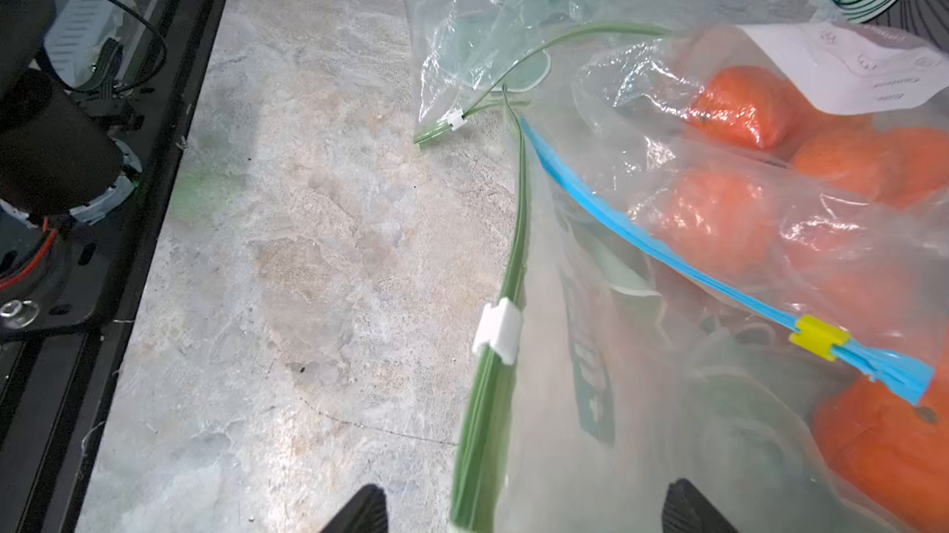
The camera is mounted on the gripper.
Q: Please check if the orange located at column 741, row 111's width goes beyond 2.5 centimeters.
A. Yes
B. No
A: A.
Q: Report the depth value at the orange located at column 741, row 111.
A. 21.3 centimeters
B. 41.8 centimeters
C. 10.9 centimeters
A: A.
